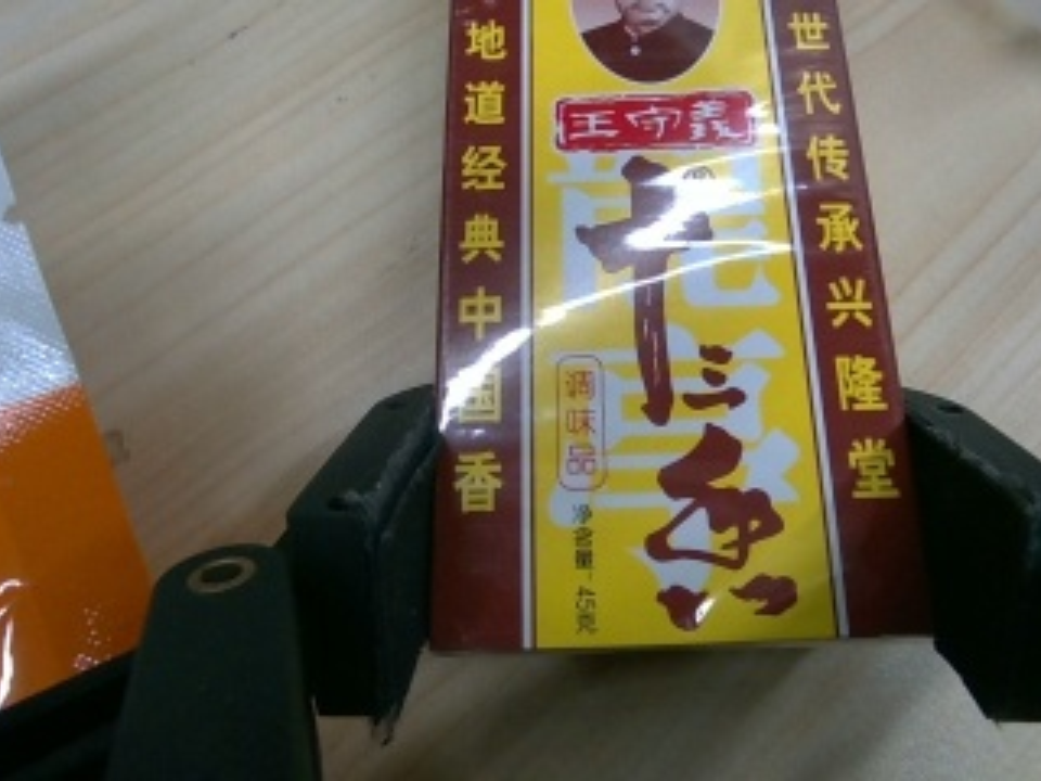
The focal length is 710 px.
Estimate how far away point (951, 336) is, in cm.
11.6
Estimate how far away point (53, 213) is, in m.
0.124
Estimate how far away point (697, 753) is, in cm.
10.0
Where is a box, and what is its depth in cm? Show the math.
Location: (675, 512)
Edge pixels: (440, 325), (889, 325)
Size in pixels = 889 - 440 = 449 px
Physical size ~ 5.3 cm
Depth = focal length * physical size / size in pixels = 710 * 5.3 / 449 = 8.4 cm
